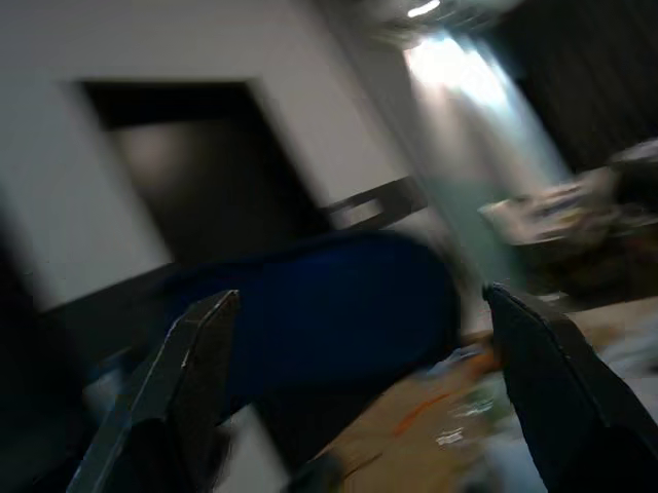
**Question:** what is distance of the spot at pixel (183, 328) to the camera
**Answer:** 3.3 inches

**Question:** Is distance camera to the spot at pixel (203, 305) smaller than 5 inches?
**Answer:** Yes

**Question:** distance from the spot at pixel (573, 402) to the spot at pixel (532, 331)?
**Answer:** 0.6 inches

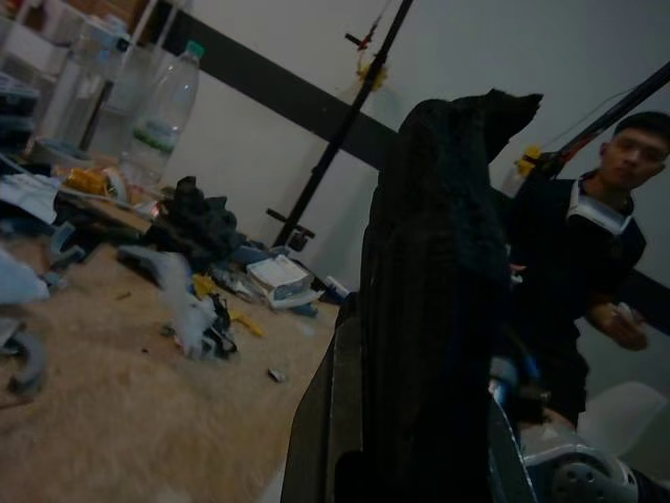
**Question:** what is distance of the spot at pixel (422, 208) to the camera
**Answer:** 2.6 inches

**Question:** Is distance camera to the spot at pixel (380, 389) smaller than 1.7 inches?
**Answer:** No

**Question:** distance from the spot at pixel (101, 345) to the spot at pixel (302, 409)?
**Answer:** 11.2 inches

